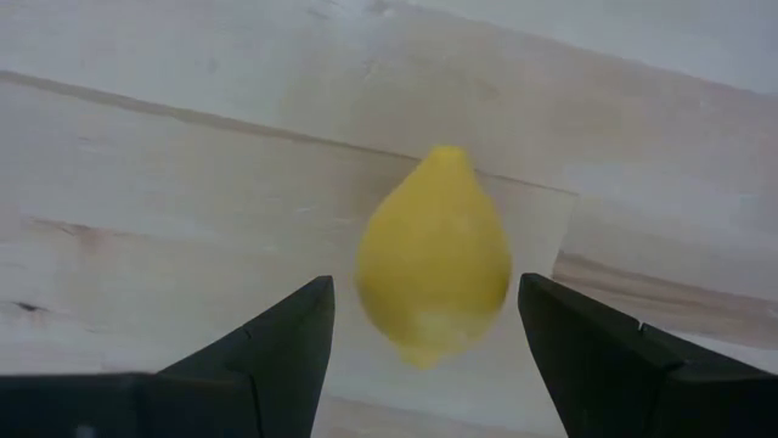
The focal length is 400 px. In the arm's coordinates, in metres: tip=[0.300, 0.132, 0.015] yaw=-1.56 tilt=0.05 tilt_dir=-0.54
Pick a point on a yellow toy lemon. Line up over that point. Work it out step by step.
Yellow toy lemon: pixel (434, 257)
Spot straight below the gripper: (429, 288)
Offset right in the image ≈ -0.001 m
Offset up in the image ≈ 0.014 m
Image right, in the arm's axes = (cos(yaw), sin(yaw)) = (cos(-1.56), sin(-1.56)) = (0.011, -1.000)
Image up, in the arm's axes = (-sin(yaw), cos(yaw)) = (1.000, 0.011)
Move = offset right × image right + offset up × image up = -0.001 × (0.011, -1.000) + 0.014 × (1.000, 0.011) = (0.014, 0.001) m
New position = tip + move = (0.300, 0.132) + (0.014, 0.001) = (0.314, 0.133) m
Length of the move = √(0.014² + 0.001²) = 0.014 m
Lined up to begin with (within 0.02 m)? 0.014 < 0.02, so yes
